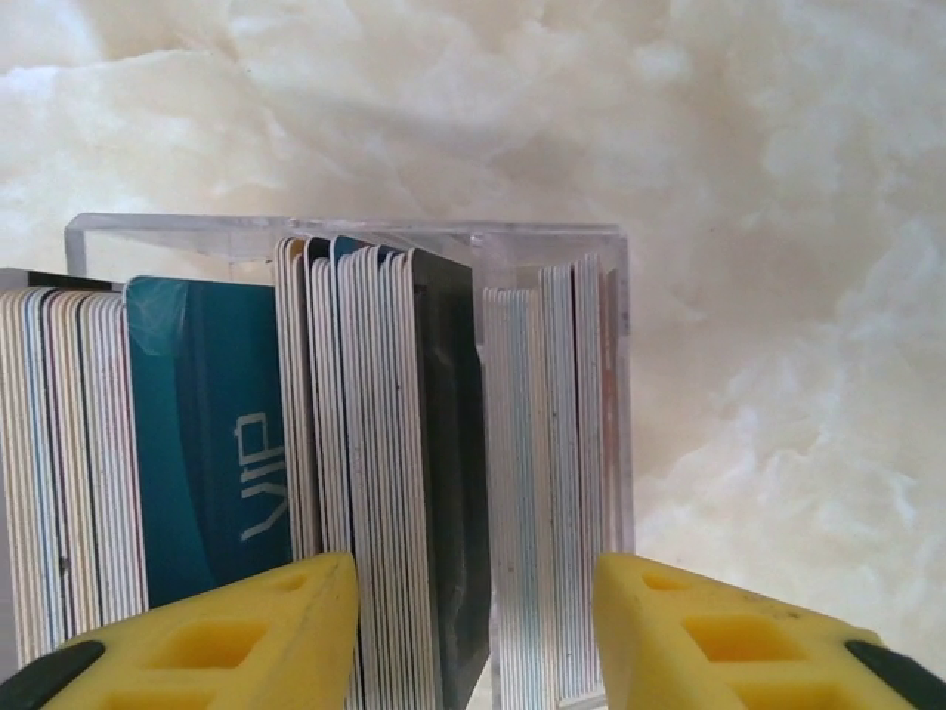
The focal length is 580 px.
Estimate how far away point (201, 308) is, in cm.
8.4
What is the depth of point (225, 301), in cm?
8.7
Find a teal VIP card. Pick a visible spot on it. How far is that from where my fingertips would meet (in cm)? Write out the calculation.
Where the fingertips would meet: pixel (477, 581), depth ≈ 9.3 cm
Teal VIP card: pixel (201, 336), depth ≈ 8.4 cm
Ahead = object depth - fingertip depth = 8.4 - 9.3 = -0.9 cm
Right of the fingertips ≈ -4.0 cm
Down from the fingertips ≈ -3.9 cm
Distance = sqrt(ahead^2 + right^2 + down^2) = sqrt((-0.9)^2 + (-4.0)^2 + (-3.9)^2) = 5.7 cm
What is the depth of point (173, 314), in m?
0.08
